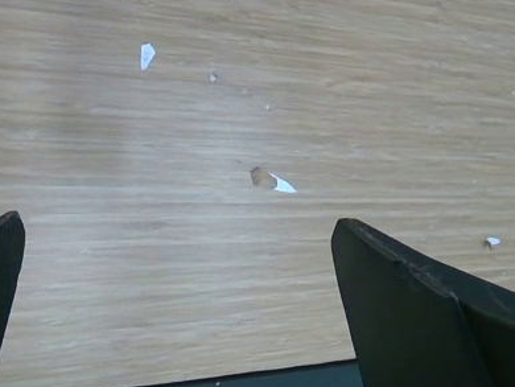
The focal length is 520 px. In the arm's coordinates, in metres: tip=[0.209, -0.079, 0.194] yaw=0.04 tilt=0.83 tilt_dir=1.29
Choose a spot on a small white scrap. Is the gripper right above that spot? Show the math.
Small white scrap: pixel (147, 50)
Spot straight below the gripper: (85, 164)
Gap right in the picture ≈ 0.039 m
Gap up in the picture ≈ 0.071 m
Picture right, in the arm's axes = (cos(yaw), sin(yaw)) = (cos(0.04), sin(0.04)) = (0.999, 0.040)
Picture up, in the arm's axes = (-sin(yaw), cos(yaw)) = (-0.040, 0.999)
Move = gap right × picture right + gap up × picture up = 0.039 × (0.999, 0.040) + 0.071 × (-0.040, 0.999) = (0.036, 0.072) m
Goal = tip + move = (0.209, -0.079) + (0.036, 0.072) = (0.245, -0.007) m
Length of the move = √(0.036² + 0.072²) = 0.080 m
Lined up (within 0.02 m)? 0.080 ≥ 0.02, so no
